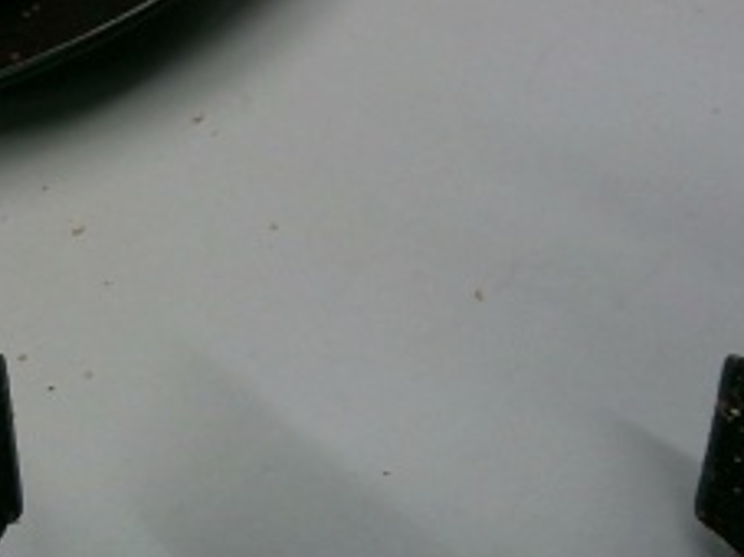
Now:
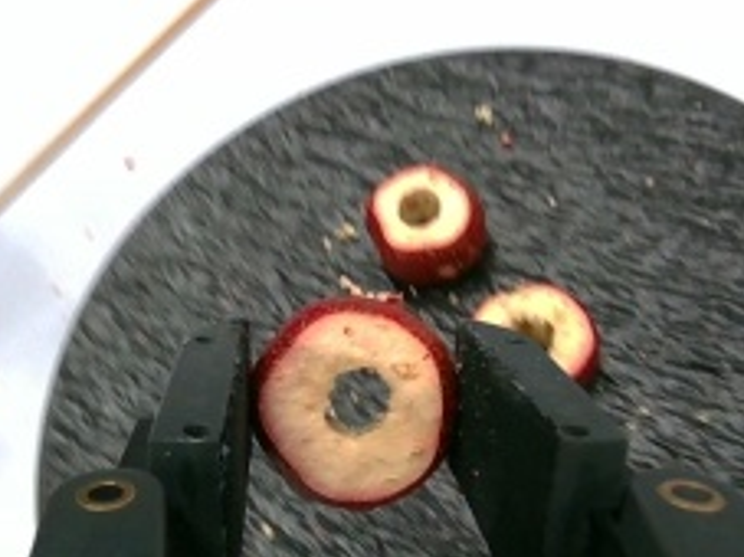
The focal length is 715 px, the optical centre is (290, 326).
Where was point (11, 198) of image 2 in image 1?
out of view
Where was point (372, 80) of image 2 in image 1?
out of view
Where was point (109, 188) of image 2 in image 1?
out of view
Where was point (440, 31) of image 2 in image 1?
out of view
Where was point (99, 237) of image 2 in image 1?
out of view
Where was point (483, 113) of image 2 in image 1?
out of view
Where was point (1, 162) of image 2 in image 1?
out of view
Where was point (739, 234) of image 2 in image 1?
out of view
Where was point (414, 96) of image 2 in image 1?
out of view
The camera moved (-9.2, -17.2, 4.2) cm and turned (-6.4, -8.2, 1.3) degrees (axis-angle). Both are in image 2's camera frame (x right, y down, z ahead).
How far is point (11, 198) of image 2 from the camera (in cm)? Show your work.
Same point in image 1: out of view, so can't triangulate
Depth by eye ≈ 28.5 cm
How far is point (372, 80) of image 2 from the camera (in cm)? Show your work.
Same point in image 1: out of view, so can't triangulate
Depth by eye ≈ 21.5 cm
